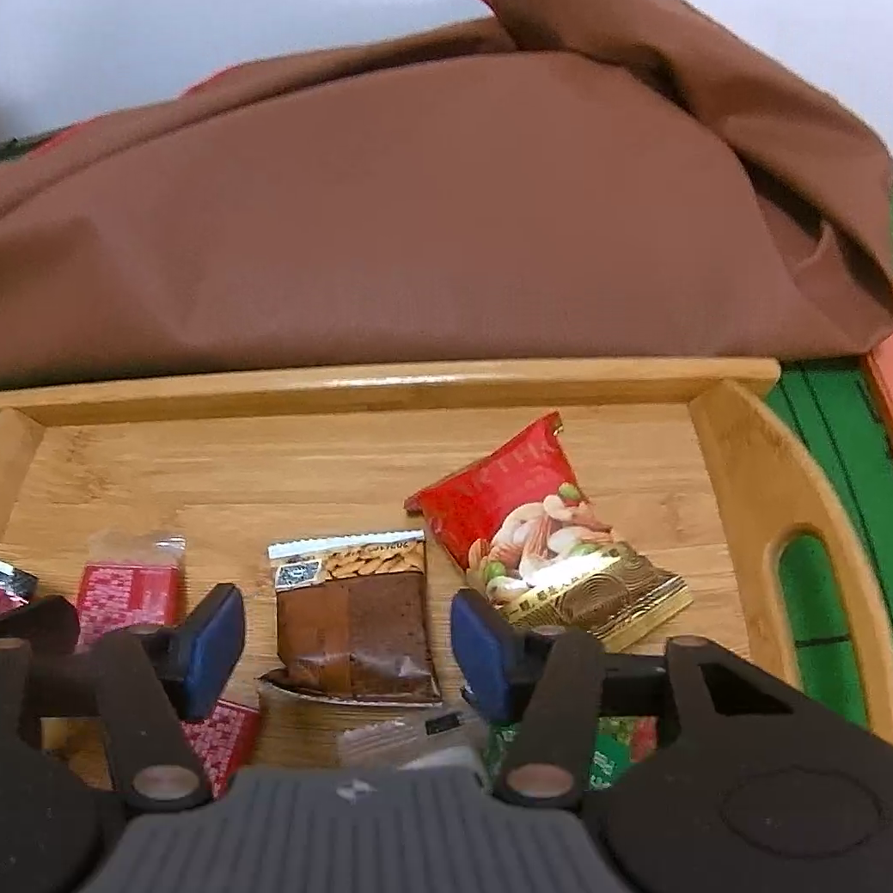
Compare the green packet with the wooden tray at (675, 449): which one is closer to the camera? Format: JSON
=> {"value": "green packet"}
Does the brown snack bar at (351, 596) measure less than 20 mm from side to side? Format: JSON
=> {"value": false}
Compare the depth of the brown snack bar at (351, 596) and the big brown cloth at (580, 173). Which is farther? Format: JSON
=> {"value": "big brown cloth"}
